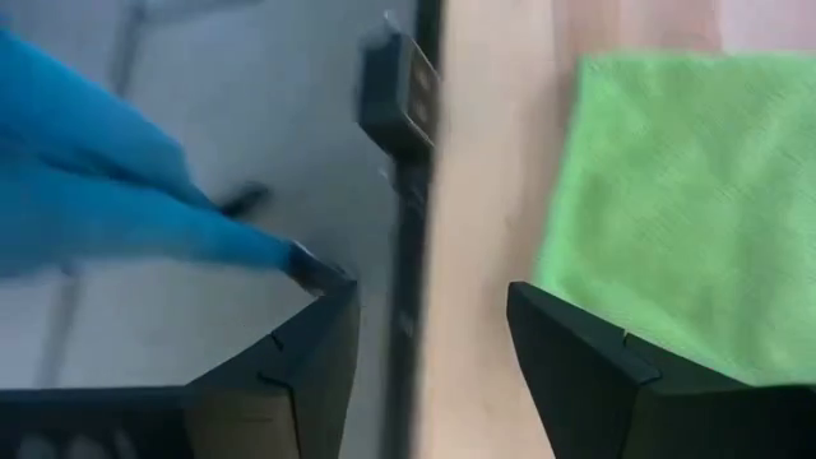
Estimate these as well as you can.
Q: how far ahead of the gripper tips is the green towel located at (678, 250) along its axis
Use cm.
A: Approx. 7 cm
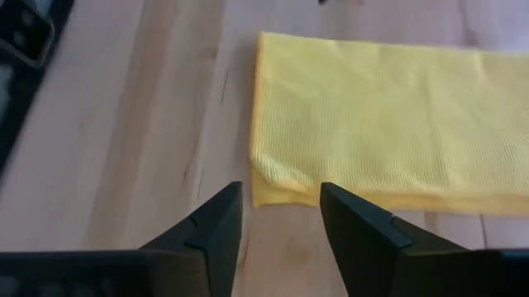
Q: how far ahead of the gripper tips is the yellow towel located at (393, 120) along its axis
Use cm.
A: Approx. 12 cm
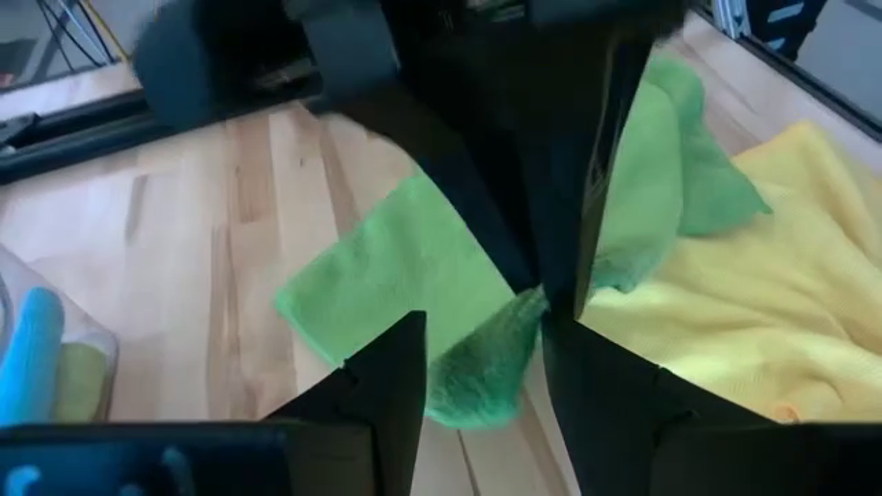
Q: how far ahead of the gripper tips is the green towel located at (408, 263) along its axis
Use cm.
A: Approx. 19 cm
